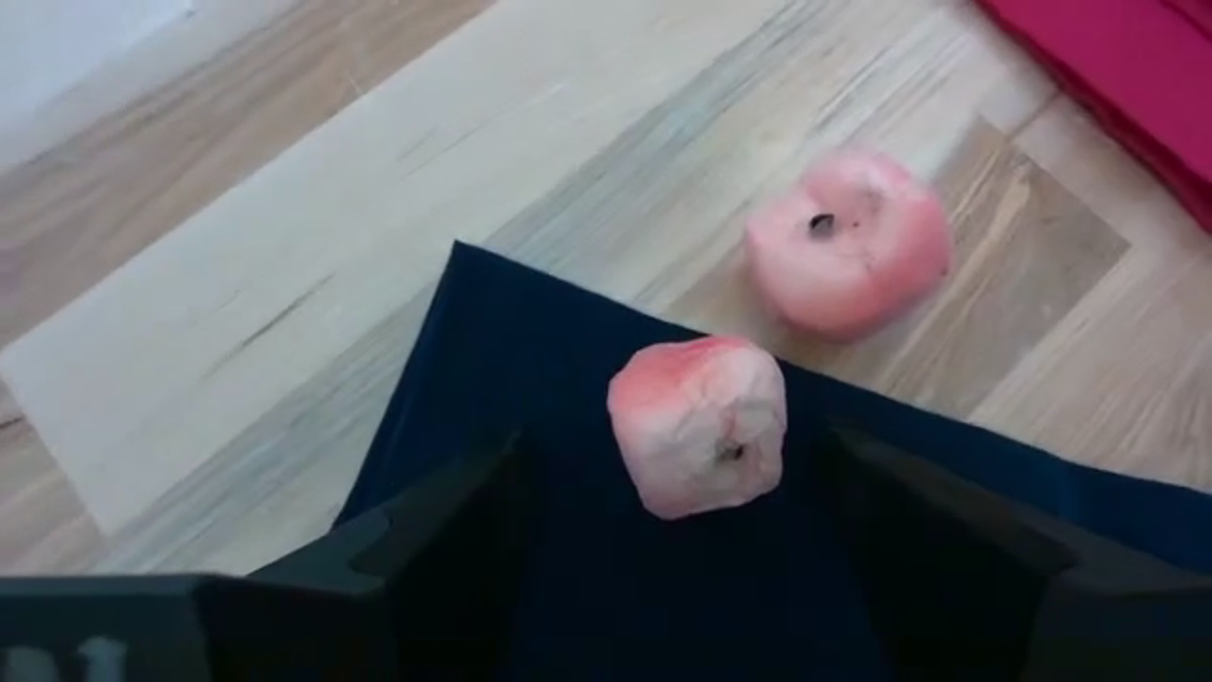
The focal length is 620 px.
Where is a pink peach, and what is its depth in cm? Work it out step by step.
Pixel: (699, 427)
Endpoints: (618, 441), (786, 406)
Apparent size = √((786 - 618)² + (441 - 406)²) = 172 px
Real size ≈ 2.6 cm
Distance from the camera = focal length · real size / apparent size = 620 · 2.6 / 172 = 9.4 cm
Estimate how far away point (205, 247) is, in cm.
12.0
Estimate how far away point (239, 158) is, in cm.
12.5
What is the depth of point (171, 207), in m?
0.122
